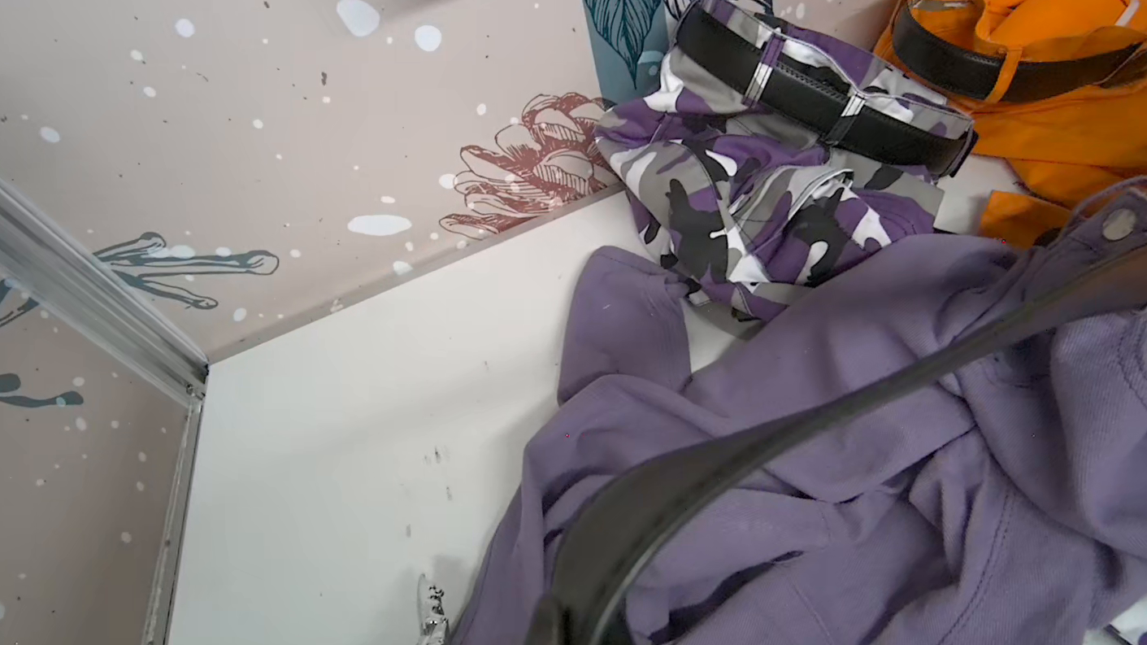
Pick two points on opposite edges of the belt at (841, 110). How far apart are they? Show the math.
Actual span ≈ 27.5 cm
Edges: (677, 33), (958, 165)
Span in pixels = sqrt((958 - 677)^2 + (165 - 33)^2) = 310 px
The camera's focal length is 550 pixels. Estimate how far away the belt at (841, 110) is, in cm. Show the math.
Depth = focal length * actual span / span in pixels = 550 * 27.5 / 310 = 48.8 cm
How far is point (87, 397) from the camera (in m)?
0.519
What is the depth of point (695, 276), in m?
0.461
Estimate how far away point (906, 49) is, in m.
0.532
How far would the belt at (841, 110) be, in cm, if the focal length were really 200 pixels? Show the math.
Depth = focal length * actual span / span in pixels = 200 * 27.5 / 310 = 17.7 cm
